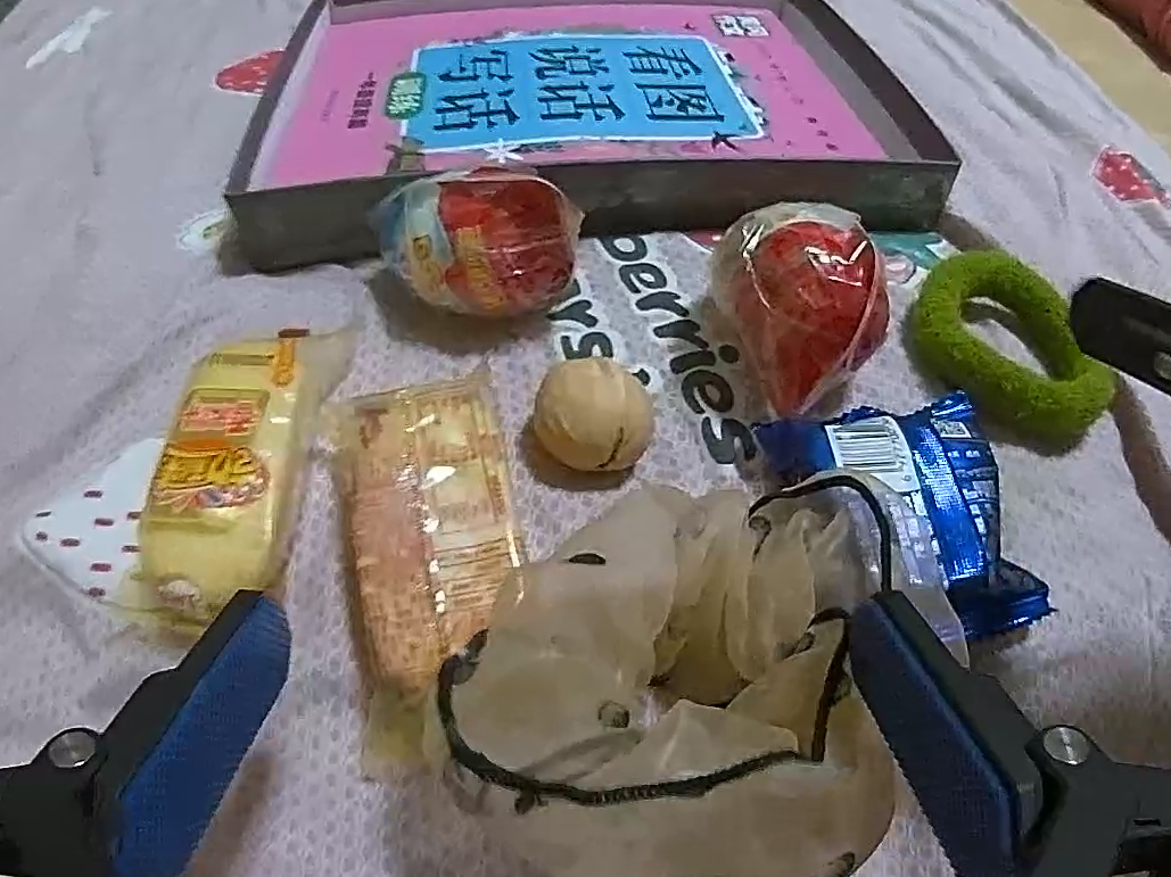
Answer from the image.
Which direction, left or right in the image, do you nudge the blue wrapper to move it nearer the yellow snack pack near (219, 483)?
(a) right
(b) left
(b) left

Cutting the print down the middle and keeping only the right piece, would you still have most of the blue wrapper?
(a) no
(b) yes
(b) yes

Would a coin placed midway between the orange snack pack near (429, 518) and the yellow snack pack near (219, 483) be on the right of the yellow snack pack near (219, 483) in the photo?
(a) yes
(b) no
(a) yes

Would tapping the shallow dark tray near (315, 239) from the right move it closer to the middle of the image?
(a) no
(b) yes
(a) no

